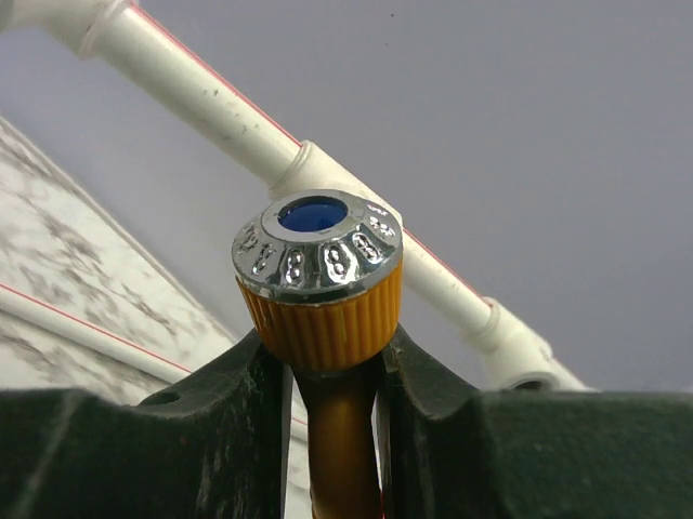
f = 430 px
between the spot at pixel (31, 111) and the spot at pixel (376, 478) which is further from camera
The farther one is the spot at pixel (31, 111).
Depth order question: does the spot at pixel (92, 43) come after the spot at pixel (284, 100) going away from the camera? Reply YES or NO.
NO
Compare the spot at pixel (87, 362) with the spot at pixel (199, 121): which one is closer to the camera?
The spot at pixel (199, 121) is nearer.
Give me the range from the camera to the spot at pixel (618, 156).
I'd estimate 497 mm.
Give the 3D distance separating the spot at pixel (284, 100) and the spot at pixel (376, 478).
Looks like 533 mm.
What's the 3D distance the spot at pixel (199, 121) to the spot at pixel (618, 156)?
Roughly 503 mm.
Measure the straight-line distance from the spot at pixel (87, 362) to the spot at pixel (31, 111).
Close to 423 mm.
